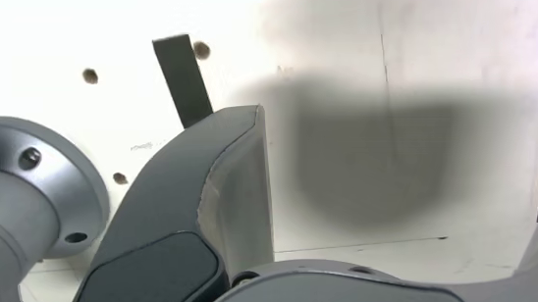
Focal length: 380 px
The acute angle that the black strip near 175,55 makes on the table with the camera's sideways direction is 76 degrees.
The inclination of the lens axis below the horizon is 59 degrees.
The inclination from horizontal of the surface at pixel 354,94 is 0 degrees.
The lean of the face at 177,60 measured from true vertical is 90 degrees.
